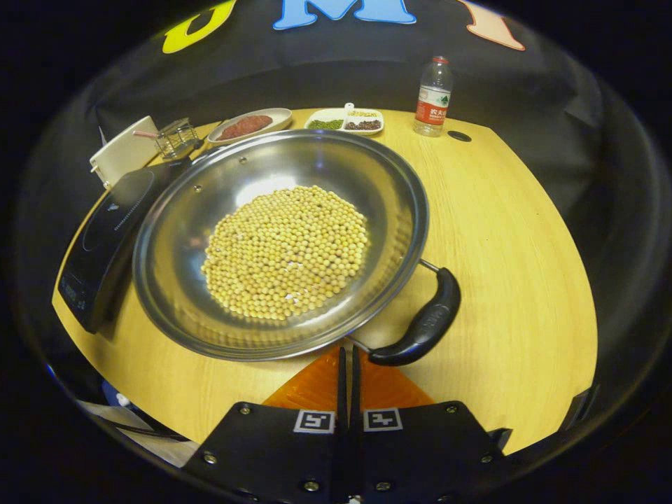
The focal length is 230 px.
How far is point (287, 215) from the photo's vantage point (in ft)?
0.766

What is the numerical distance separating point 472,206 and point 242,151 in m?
0.298

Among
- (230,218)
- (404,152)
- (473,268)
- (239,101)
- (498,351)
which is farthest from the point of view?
(239,101)

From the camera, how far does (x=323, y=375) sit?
0.102 meters

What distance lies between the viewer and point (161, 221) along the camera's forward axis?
7.59 inches

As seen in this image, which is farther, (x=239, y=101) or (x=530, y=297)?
(x=239, y=101)

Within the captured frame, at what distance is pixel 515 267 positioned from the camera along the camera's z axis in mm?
185

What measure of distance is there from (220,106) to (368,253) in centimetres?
71.2

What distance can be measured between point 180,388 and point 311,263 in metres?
0.199

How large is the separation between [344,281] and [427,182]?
205mm

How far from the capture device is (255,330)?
156mm

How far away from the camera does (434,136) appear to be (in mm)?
367

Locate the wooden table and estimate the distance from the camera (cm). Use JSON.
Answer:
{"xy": [512, 280], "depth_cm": 17.8}

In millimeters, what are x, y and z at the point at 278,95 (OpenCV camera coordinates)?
(-165, -493, 469)

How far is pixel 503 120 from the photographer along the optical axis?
0.388m

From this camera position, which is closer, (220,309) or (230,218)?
(220,309)

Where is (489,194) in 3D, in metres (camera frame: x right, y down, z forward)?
(0.217, -0.094, 0.258)

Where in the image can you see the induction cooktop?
(109,234)

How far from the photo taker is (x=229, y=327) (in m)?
0.155
